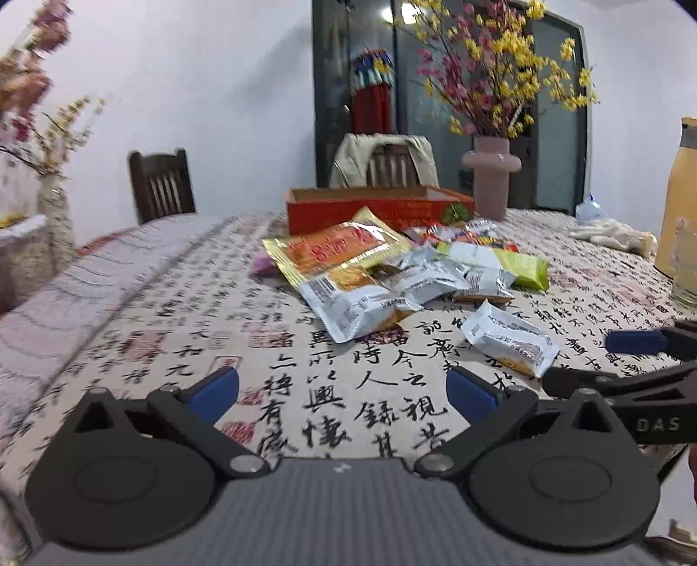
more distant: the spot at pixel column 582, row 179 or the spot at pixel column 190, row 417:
The spot at pixel column 582, row 179
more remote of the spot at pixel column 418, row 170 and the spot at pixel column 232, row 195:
The spot at pixel column 232, row 195
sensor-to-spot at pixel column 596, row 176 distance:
2.0 m
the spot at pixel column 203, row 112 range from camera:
1.4 m
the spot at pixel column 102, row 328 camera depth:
0.3 m
